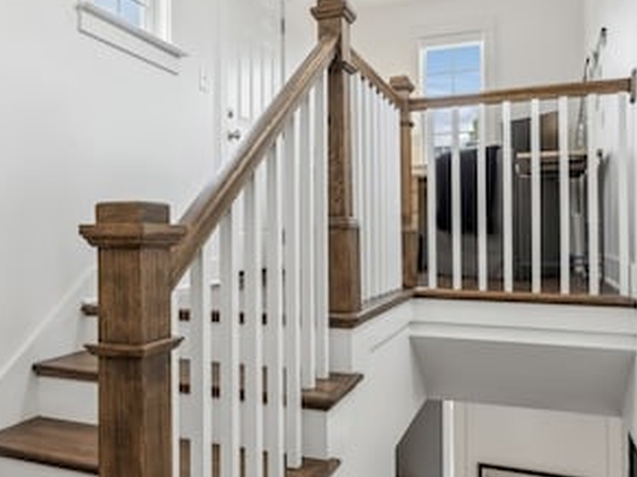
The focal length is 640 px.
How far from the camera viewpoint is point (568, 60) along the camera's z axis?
5375 mm

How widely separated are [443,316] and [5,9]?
2078 mm

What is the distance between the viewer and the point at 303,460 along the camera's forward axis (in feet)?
5.66

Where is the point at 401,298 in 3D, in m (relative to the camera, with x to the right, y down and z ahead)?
(0.32, 0.24, 2.60)

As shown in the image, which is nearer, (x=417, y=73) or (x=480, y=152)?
(x=480, y=152)

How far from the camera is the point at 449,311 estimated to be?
2.78 meters

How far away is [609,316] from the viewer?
2.60m

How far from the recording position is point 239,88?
3.92 meters

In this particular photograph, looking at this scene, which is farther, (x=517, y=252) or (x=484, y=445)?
(x=484, y=445)

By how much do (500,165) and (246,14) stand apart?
6.34 feet

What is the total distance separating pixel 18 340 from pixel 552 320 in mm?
2061

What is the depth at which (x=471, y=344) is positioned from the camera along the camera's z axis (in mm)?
2817

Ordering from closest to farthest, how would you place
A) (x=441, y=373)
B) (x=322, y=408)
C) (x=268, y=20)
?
(x=322, y=408) < (x=441, y=373) < (x=268, y=20)

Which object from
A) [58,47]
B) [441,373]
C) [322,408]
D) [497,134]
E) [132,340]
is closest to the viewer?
[132,340]

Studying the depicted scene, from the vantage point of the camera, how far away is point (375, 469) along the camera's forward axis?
219 cm

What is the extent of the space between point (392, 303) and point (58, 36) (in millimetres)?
1638

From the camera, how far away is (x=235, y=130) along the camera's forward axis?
383 centimetres

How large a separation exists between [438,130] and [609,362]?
9.89 feet

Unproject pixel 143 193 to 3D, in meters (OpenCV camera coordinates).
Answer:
(-0.82, -0.21, 2.89)

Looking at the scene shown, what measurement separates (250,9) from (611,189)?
2435mm

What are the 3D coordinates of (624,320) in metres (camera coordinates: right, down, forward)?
(1.17, 0.32, 2.57)

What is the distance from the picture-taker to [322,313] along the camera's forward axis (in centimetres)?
189

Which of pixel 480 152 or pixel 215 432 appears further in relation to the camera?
pixel 480 152
